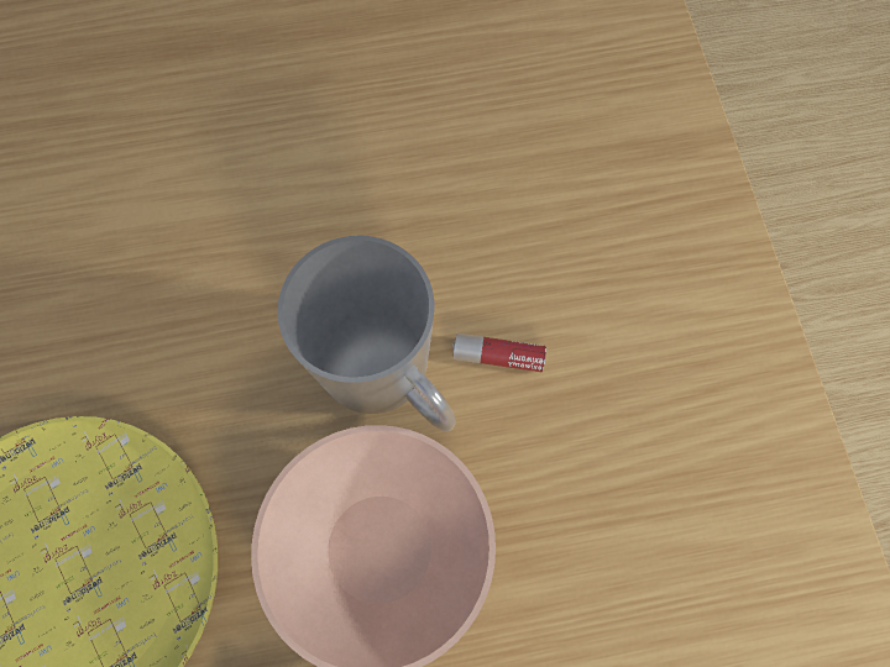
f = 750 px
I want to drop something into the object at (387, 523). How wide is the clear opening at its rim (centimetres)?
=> About 15.2 cm
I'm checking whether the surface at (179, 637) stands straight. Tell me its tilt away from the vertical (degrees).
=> About 73°
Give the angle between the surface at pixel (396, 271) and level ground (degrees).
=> About 87°
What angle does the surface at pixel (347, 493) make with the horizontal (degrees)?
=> About 40°
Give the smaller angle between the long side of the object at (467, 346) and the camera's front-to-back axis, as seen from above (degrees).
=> About 82°
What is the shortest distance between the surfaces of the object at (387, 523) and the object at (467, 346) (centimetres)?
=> About 8.2 cm
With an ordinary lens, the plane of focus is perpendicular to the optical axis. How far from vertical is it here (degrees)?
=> About 72°
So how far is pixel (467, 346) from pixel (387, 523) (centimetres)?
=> About 14.4 cm
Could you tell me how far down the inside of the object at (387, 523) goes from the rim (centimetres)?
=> About 4.9 cm
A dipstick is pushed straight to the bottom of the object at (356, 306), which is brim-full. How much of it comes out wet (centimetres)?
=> About 12.1 cm
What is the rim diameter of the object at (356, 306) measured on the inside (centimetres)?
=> About 9.2 cm
